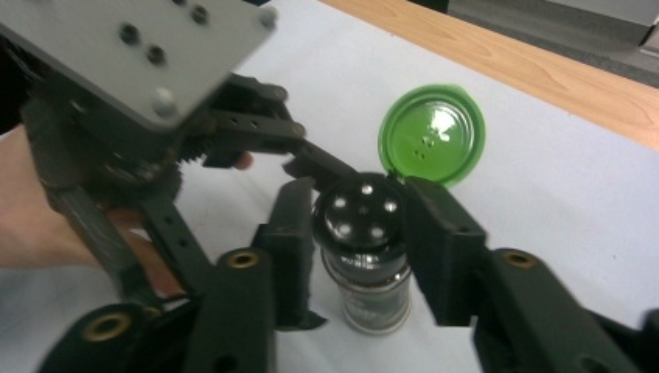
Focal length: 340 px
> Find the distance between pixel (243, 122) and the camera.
Around 156 mm.
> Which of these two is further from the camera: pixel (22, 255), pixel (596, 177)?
Pixel (596, 177).
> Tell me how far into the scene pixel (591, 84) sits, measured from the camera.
Around 313 mm.
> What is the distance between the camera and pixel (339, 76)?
Around 341 mm.
